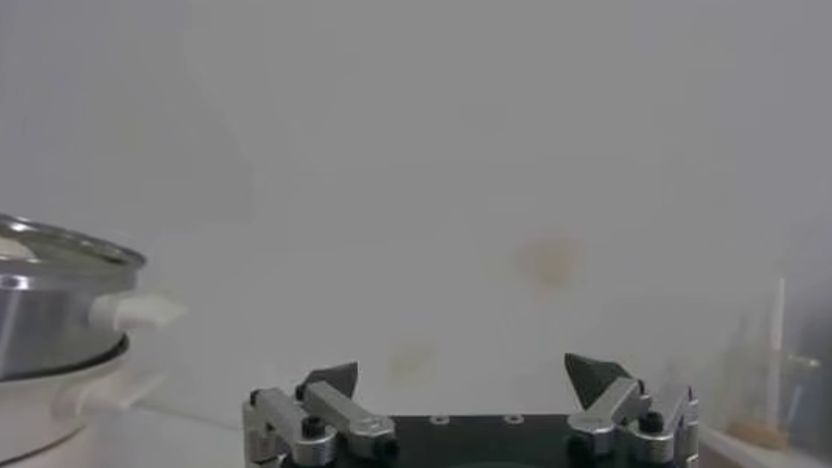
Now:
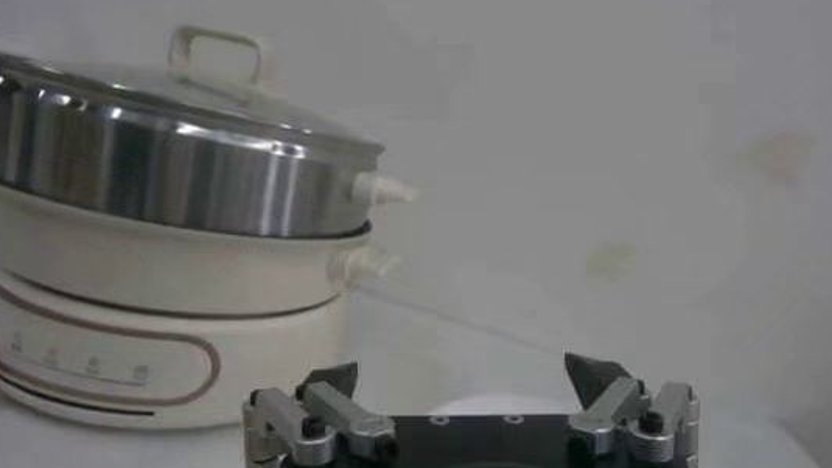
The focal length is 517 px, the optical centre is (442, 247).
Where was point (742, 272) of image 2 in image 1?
[526, 366]
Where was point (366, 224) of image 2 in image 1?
[119, 346]
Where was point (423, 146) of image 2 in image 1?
[223, 249]
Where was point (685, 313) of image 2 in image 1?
[480, 407]
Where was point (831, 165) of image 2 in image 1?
[587, 271]
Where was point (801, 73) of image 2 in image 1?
[559, 194]
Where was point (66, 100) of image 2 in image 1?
out of view
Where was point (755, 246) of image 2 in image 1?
[535, 342]
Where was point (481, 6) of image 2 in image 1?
[283, 117]
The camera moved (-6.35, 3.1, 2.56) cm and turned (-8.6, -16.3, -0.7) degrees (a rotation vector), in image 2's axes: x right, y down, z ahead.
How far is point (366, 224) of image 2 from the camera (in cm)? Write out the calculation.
Same point in image 1: (119, 346)
Lens distortion: small
With the camera's turn undone = (119, 346) rotated by (8.6, 16.3, 0.7) degrees = (299, 257)
Parallax in x = 299 − 366 = -67 px
Pixels from centre = 299 − 442 = -143 px
Depth = (focal length × move right − pixels from centre × move ahead) / parallax = (517 × (-6.35) − (-143) × 2.56) / (-67) = (-3282.95 − (-366.08)) / (-67) = -2916.87 / (-67) = 43.5 cm
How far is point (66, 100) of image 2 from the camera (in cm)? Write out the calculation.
Same point in image 1: out of view, so can't triangulate
Depth ≈ 28.8 cm
